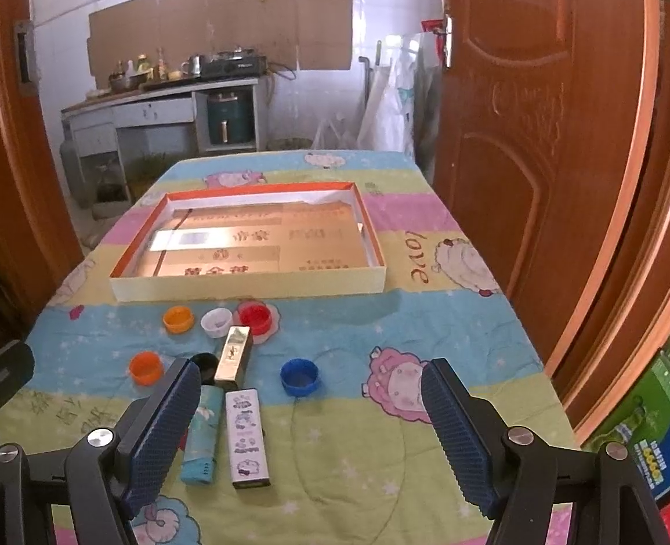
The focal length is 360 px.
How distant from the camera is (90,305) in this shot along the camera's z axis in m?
0.34

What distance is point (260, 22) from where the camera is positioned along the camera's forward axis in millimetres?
1777

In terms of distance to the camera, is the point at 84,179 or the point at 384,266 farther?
the point at 84,179

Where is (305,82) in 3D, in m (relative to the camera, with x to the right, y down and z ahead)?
(-0.170, -1.171, 1.989)

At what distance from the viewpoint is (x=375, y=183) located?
2.050 ft

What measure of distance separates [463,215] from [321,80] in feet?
4.83

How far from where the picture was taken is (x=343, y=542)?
17.5 cm

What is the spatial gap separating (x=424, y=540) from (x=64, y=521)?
0.819 feet

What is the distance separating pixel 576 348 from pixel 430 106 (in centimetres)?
143.2

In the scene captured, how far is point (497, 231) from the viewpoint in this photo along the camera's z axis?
83.7cm

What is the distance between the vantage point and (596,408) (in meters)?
0.51

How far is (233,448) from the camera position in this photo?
0.22m

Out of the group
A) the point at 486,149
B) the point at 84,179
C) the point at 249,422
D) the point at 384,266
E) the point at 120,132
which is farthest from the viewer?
the point at 84,179

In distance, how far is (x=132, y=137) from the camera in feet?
5.85

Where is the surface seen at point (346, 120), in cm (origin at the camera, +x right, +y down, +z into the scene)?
(8.2, -96.2, 213.2)

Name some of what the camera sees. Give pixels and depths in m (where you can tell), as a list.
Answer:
- blue cap (299, 375): 0.281 m
- shallow box (250, 286): 0.354 m
- white cap (216, 322): 0.323 m
- table (466, 335): 0.325 m
- black cap (203, 363)
- white lighter (247, 437): 0.226 m

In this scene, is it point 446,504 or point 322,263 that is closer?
point 446,504

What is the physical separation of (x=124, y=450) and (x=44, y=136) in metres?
0.45
